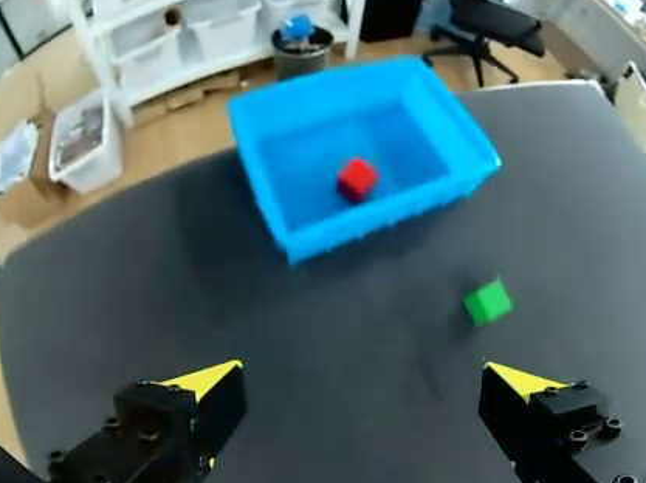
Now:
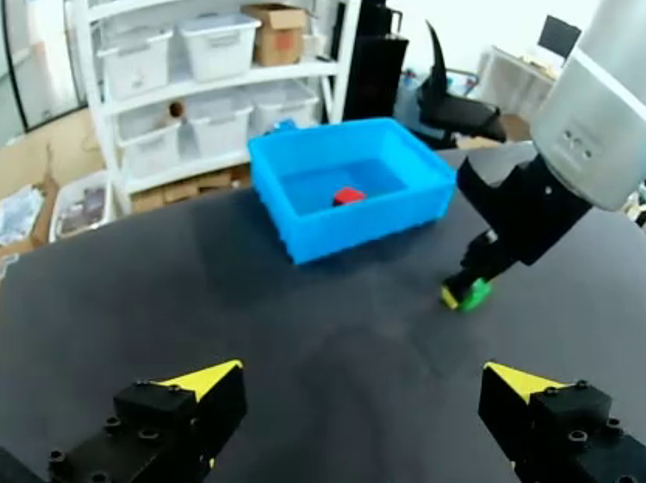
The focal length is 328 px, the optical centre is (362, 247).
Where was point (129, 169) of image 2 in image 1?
[127, 83]
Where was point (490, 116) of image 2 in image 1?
[529, 30]
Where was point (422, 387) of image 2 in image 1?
[419, 411]
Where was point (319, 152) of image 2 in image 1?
[326, 103]
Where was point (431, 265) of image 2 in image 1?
[444, 257]
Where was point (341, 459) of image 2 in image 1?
[335, 477]
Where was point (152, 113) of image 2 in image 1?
[147, 22]
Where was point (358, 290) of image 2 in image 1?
[363, 297]
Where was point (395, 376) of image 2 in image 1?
[394, 400]
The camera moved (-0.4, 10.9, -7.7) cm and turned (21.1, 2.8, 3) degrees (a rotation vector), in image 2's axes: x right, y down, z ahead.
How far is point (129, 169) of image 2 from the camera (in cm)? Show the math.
In image 1: (127, 83)
Lens distortion: too large to triangulate
Depth: about 122.9 cm
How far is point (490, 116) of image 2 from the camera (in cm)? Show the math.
In image 1: (529, 30)
Lens distortion: too large to triangulate
Depth: about 146.8 cm
